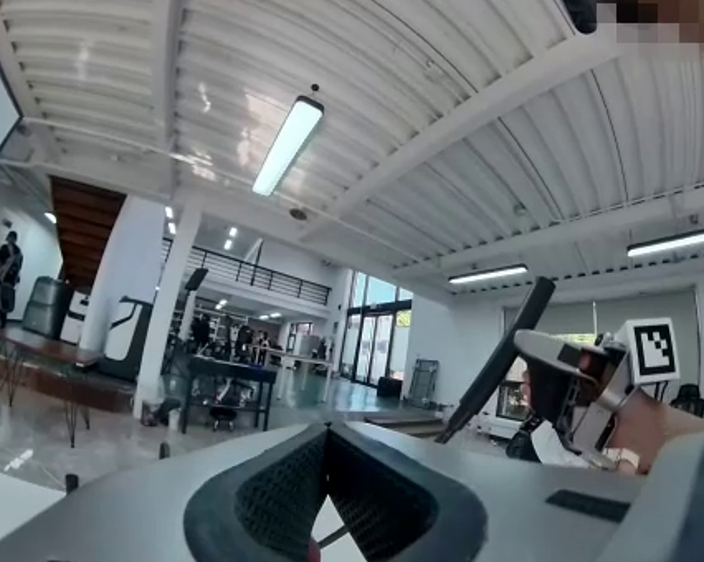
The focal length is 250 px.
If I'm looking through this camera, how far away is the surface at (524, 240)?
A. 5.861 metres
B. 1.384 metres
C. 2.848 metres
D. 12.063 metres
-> C.
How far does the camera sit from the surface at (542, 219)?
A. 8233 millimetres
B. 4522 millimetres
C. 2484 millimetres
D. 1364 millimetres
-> C.
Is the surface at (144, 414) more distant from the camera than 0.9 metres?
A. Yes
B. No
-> A.
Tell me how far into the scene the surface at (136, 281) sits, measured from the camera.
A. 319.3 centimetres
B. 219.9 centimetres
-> A.
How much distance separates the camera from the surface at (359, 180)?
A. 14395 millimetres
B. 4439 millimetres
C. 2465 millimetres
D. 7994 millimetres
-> C.
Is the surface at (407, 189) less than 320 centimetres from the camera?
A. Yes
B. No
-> A.
